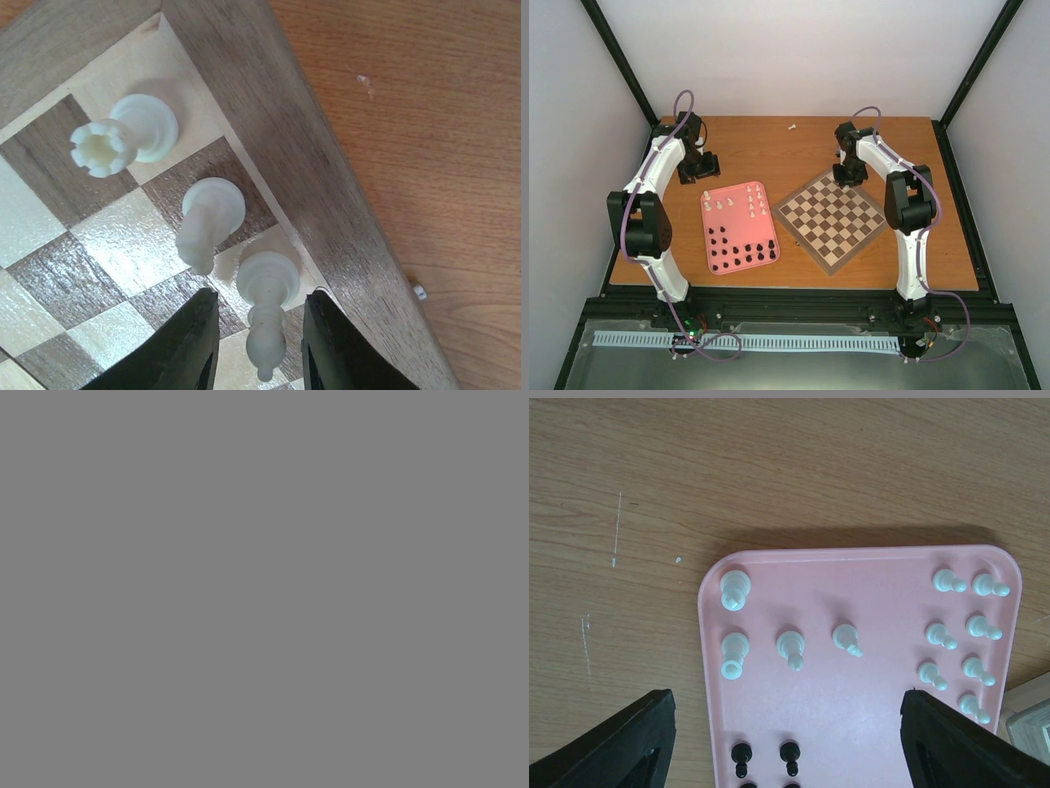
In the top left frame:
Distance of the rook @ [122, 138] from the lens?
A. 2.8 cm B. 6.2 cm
B.
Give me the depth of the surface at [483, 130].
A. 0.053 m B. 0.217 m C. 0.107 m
C.
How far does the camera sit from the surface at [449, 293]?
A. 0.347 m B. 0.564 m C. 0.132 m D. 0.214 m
C.
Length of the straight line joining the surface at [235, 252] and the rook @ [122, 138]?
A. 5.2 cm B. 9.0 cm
A.
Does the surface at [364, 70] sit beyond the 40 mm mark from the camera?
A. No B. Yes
B.
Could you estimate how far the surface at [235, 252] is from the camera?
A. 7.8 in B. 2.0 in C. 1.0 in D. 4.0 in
D.
